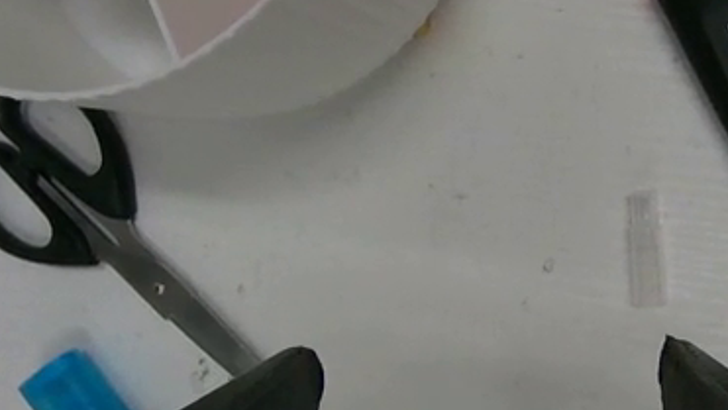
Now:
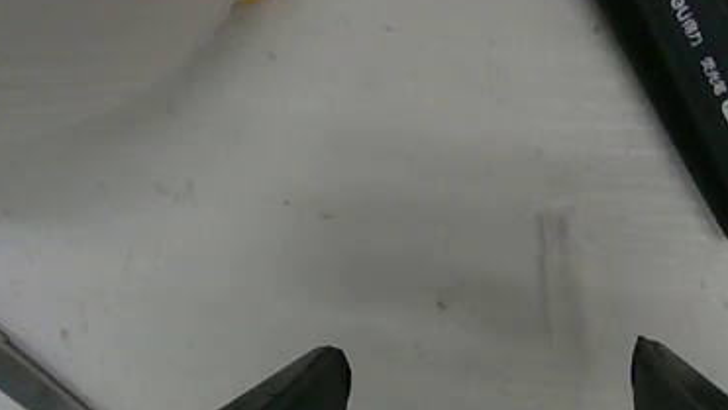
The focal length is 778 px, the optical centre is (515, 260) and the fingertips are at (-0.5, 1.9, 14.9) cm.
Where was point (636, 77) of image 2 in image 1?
[704, 92]
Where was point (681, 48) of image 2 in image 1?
out of view
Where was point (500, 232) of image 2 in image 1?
[595, 210]
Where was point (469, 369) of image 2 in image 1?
[565, 323]
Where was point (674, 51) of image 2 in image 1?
out of view
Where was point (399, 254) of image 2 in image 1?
[514, 228]
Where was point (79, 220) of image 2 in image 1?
[266, 197]
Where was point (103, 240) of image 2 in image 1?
[282, 213]
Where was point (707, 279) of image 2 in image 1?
out of view
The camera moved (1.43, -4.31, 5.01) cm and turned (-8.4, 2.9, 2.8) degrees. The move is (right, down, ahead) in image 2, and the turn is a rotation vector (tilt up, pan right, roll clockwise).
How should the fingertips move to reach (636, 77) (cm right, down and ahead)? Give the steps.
Same point in image 1: (704, 92)
Lens distortion: small
With the camera's turn undone = (704, 92) rotated by (8.4, -2.9, -2.8) degrees = (659, -38)
Shift in y = -38 - 77 = -115 px
Pixels from centre = -38 - 260 = -298 px
Depth = (focal length * move down - pixels from centre * move ahead) / shift = (778 * (-4.31) - (-298) * 5.01) / (-115) = (-3353.18 - (-1492.98)) / (-115) = -1860.2 / (-115) = 16.2 cm
Right of the camera = (x - centre x) * depth / focal length = (636 - 515) * 16.2 / 778 = 2.5 cm
Down from the camera = (y - centre y) * depth / focal length = (77 - 260) * 16.2 / 778 = -3.8 cm
From the fingertips = (right, down, depth) - fingertips = (2.5, -3.8, 16.2) - (-0.5, 1.9, 14.9) = (3.0, -5.7, 1.3) cm
If I closed now, would that point be between the fingertips? no
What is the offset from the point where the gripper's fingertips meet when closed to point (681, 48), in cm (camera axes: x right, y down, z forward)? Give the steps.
Same point in image 1: out of view, so can't triangulate
Depth by eye ≈ 14.9 cm
Right of the camera = (x - centre x) * depth / focal length = (681 - 515) * 14.9 / 778 = 3.2 cm
Down from the camera = (y - centre y) * depth / focal length = (48 - 260) * 14.9 / 778 = -4.1 cm
From the fingertips = (right, down, depth) - fingertips = (3.2, -4.1, 14.9) - (-0.5, 1.9, 14.9) = (3.7, -6.0, 0.0) cm
If I closed now, would that point be between the fingertips? no
